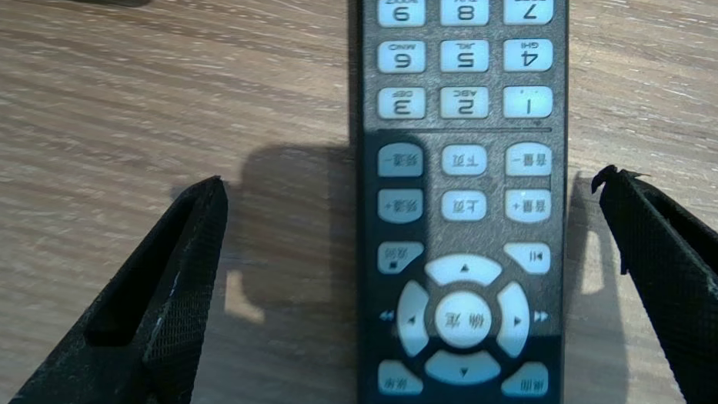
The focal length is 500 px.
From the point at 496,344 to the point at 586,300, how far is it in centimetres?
3.5

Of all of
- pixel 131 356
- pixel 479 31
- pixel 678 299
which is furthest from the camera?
pixel 479 31

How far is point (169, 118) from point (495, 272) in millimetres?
93

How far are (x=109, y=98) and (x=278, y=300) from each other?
0.072 m

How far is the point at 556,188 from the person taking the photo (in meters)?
0.115

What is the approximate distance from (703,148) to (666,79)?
20mm

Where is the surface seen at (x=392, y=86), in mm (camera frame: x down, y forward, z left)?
(-26, 115, -7)

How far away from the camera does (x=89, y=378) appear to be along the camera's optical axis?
6.4cm

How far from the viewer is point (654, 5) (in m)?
0.135

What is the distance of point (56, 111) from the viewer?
0.439ft

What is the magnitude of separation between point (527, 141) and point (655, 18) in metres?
0.057

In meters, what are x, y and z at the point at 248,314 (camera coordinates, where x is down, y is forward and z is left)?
(0.030, 0.134, 0.030)

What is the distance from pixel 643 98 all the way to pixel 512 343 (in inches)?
2.92

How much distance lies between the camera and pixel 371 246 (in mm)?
115

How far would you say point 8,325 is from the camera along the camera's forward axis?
13.4 centimetres

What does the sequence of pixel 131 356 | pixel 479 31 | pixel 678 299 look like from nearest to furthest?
pixel 131 356
pixel 678 299
pixel 479 31

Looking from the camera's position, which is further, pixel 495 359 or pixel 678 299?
pixel 495 359

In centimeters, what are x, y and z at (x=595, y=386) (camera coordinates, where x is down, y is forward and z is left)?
(4.8, 13.4, -6.1)

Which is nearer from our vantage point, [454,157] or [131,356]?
[131,356]

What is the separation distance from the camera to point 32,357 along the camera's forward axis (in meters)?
0.134

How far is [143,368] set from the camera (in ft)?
0.223

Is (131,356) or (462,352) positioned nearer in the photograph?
(131,356)

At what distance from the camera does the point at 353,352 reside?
13.3 cm
